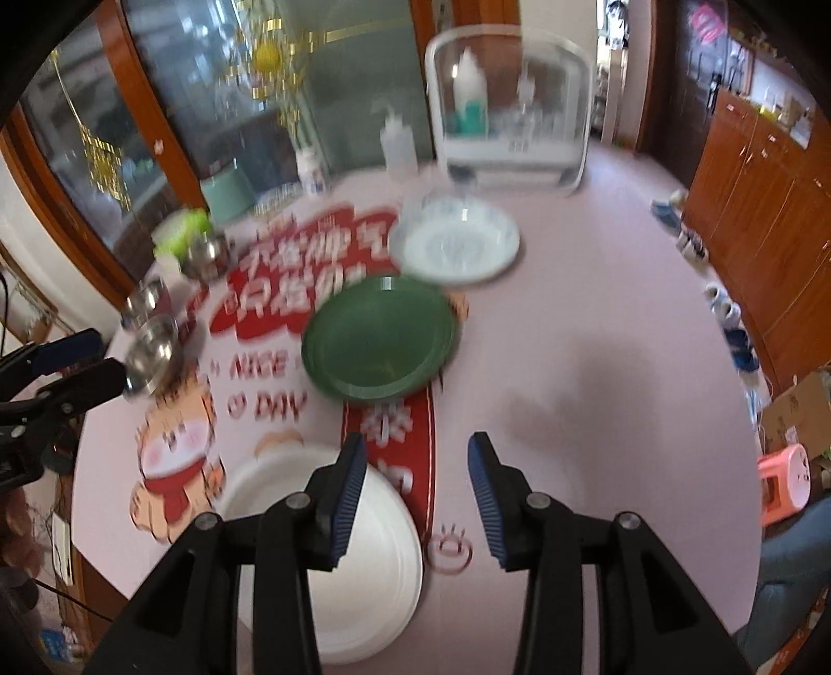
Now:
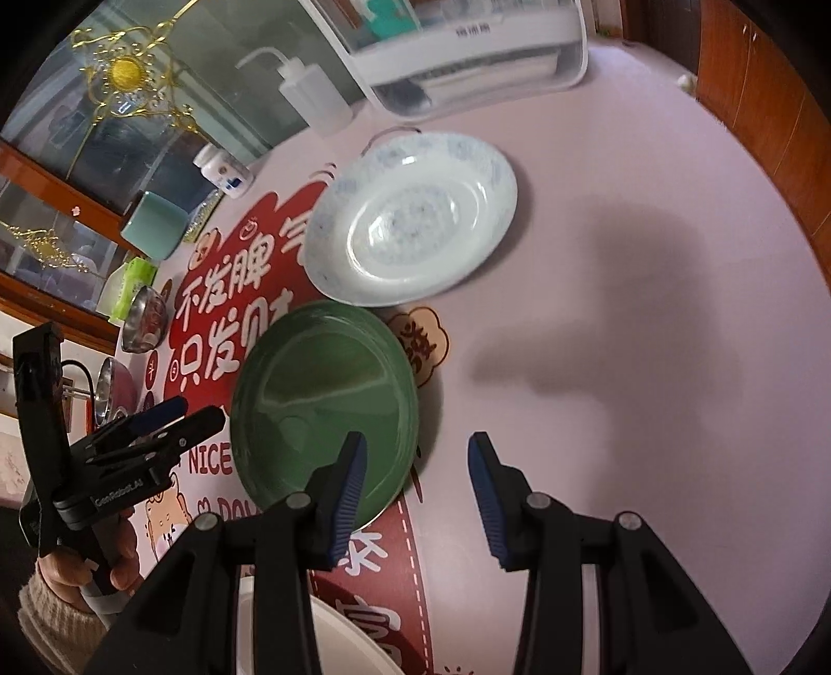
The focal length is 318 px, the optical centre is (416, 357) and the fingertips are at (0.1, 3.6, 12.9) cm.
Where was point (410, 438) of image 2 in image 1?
[441, 347]
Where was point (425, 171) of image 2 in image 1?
[468, 223]
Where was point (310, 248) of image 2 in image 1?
[392, 246]
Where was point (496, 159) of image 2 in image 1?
[511, 225]
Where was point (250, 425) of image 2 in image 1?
[318, 345]
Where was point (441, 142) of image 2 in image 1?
[481, 209]
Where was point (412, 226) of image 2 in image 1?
[455, 250]
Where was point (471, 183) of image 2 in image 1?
[493, 236]
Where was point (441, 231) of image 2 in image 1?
[470, 256]
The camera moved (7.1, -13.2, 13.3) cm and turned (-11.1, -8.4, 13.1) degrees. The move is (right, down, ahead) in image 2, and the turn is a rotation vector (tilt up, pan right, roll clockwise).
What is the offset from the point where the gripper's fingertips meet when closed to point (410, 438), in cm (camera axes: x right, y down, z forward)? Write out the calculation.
Same point in image 1: (441, 347)
Lens distortion: small
Without the rotation = (441, 347) rotated by (11.1, 8.4, -13.1) degrees = (480, 272)
Shift in y = 272 - 438 = -166 px
Pixels from centre = 272 - 357 = -85 px
Depth = (focal length * move down - pixels from centre * move ahead) / shift = (318 * (-13.2) - (-85) * 13.3) / (-166) = (-4197.6 - (-1130.5)) / (-166) = -3067.1 / (-166) = 18.5 cm
Right of the camera = (x - centre x) * depth / focal length = (410 - 416) * 18.5 / 318 = -0.3 cm
Down from the camera = (y - centre y) * depth / focal length = (438 - 357) * 18.5 / 318 = 4.7 cm
From the fingertips = (right, down, depth) - fingertips = (-0.3, 4.7, 18.5) - (0.1, 3.6, 12.9) = (-0.4, 1.1, 5.6) cm
Between the fingers? no
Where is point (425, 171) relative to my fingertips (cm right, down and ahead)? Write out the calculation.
Same point in image 1: (468, 223)
Lens distortion: noticeable, but triangulation still works here
Without the rotation = (468, 223) rotated by (11.1, 8.4, -13.1) degrees = (481, 122)
Shift in x = 481 - 425 = 56 px
Pixels from centre = 481 - 416 = 65 px
Depth = (focal length * move right - pixels from centre * move ahead) / shift = (318 * 7.1 - 65 * 13.3) / 56 = (2257.8 - 864.5) / 56 = 1393.3 / 56 = 24.9 cm
Right of the camera ≈ 0.8 cm
Down from the camera ≈ -16.6 cm
From the fingertips = (right, down, depth) - fingertips = (0.8, -16.6, 24.9) - (0.1, 3.6, 12.9) = (0.7, -20.2, 12.0) cm
Between the fingers? no
